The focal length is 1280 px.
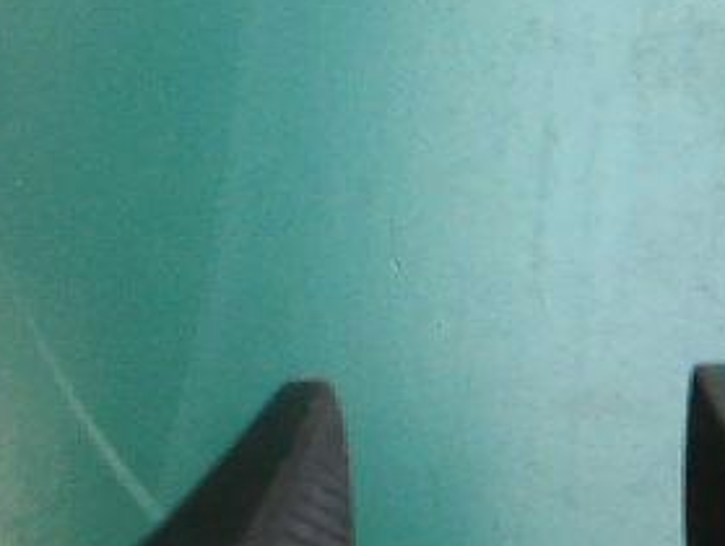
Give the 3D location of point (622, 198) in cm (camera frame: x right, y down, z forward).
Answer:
(5.9, -1.7, 28.8)

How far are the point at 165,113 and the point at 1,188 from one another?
3.7 cm

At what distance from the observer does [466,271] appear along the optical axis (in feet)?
0.94

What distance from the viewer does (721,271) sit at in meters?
0.29

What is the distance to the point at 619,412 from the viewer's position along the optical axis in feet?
0.93

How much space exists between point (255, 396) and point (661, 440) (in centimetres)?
8.8

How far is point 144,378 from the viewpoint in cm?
28.1

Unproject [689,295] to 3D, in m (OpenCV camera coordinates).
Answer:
(0.074, 0.005, 0.286)

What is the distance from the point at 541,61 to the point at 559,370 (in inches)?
2.79

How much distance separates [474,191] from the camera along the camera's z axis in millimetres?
288

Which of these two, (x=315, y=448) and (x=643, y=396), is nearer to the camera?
(x=315, y=448)

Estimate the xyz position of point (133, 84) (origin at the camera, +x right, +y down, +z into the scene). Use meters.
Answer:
(-0.050, -0.042, 0.289)

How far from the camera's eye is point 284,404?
113mm

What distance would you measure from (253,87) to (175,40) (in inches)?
0.80

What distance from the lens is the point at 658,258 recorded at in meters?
0.29

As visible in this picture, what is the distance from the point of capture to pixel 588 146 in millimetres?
290

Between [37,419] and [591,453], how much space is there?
116 millimetres

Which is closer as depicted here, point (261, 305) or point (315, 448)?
point (315, 448)

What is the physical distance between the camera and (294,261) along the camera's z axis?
0.28 m

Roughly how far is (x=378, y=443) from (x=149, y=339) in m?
0.05
